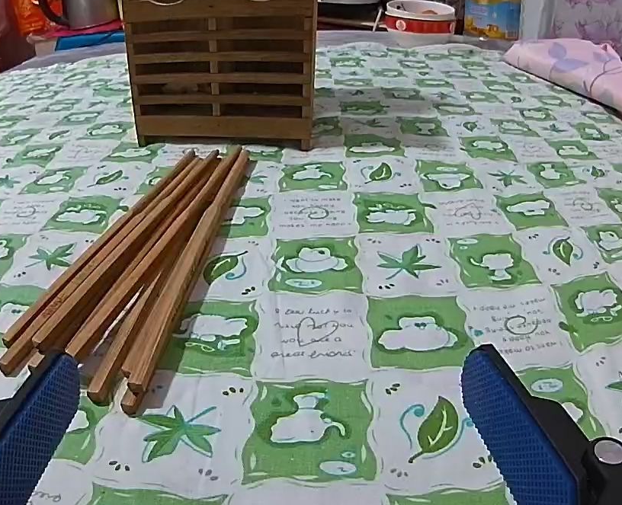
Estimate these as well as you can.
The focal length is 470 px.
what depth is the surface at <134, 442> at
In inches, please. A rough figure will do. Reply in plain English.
It's about 6 inches away.
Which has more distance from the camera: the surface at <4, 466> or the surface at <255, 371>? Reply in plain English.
The surface at <255, 371> sits farther back.
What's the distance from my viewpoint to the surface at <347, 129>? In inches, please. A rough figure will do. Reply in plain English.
15 inches from the camera.
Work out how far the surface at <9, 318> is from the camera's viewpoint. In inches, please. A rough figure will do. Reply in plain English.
Looks like 7 inches.
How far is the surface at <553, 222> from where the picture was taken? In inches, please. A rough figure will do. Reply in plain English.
11 inches or so.
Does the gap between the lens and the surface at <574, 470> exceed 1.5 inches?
Yes.
